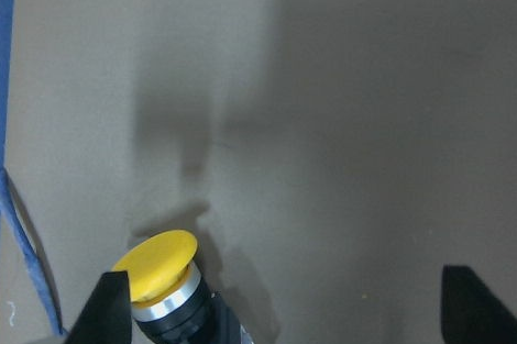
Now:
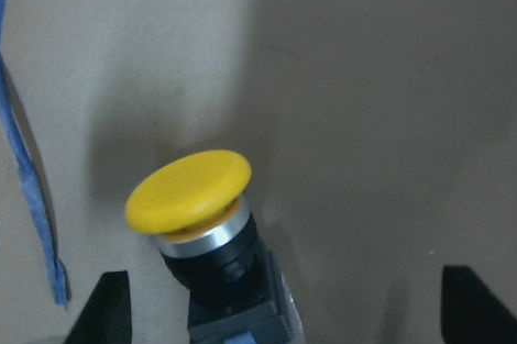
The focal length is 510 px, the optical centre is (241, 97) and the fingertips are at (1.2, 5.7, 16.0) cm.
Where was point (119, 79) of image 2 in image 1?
[97, 180]
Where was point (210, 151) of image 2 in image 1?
[167, 231]
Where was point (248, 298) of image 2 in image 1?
out of view
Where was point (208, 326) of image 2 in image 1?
out of view
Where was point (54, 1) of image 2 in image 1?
[43, 126]
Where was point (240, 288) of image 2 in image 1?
[195, 341]
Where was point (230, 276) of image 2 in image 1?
[186, 332]
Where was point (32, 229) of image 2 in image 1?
[40, 305]
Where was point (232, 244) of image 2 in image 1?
[185, 306]
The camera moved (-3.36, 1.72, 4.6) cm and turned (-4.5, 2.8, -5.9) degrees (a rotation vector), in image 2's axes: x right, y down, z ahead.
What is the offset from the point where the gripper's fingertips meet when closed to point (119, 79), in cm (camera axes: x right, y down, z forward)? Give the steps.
In image 1: (97, 180)
Lens distortion: small
Corrected for the turn = (97, 180) rotated by (4.5, -2.8, 5.9) degrees = (65, 124)
Shift in x = 65 − 119 = -54 px
Pixels from centre = 65 − 241 = -176 px
Depth = (focal length × move right − pixels from centre × move ahead) ÷ shift = (510 × (-3.36) − (-176) × 4.6) ÷ (-54) = (-1713.6 − (-809.6)) ÷ (-54) = -904 ÷ (-54) = 16.7 cm
Right of the camera = (x − centre x) × depth ÷ focal length = (119 − 241) × 16.7 ÷ 510 = -4.0 cm
Down from the camera = (y − centre y) × depth ÷ focal length = (79 − 97) × 16.7 ÷ 510 = -0.6 cm
Offset = (right, down, depth) − fingertips = (-4.0, -0.6, 16.7) − (1.2, 5.7, 16.0) = (-5.2, -6.3, 0.7) cm
Between the fingers? no
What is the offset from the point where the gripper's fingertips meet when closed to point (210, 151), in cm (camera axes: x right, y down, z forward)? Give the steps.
In image 1: (167, 231)
Lens distortion: small
Corrected for the turn = (167, 231) rotated by (4.5, -2.8, 5.9) degrees = (132, 181)
Shift in x = 132 − 210 = -78 px
Pixels from centre = 132 − 241 = -109 px
Depth = (focal length × move right − pixels from centre × move ahead) ÷ shift = (510 × (-3.36) − (-109) × 4.6) ÷ (-78) = (-1713.6 − (-501.4)) ÷ (-78) = -1212.2 ÷ (-78) = 15.5 cm
Right of the camera = (x − centre x) × depth ÷ focal length = (210 − 241) × 15.5 ÷ 510 = -0.9 cm
Down from the camera = (y − centre y) × depth ÷ focal length = (151 − 97) × 15.5 ÷ 510 = 1.6 cm
Offset = (right, down, depth) − fingertips = (-0.9, 1.6, 15.5) − (1.2, 5.7, 16.0) = (-2.1, -4.1, -0.5) cm
Between the fingers? no
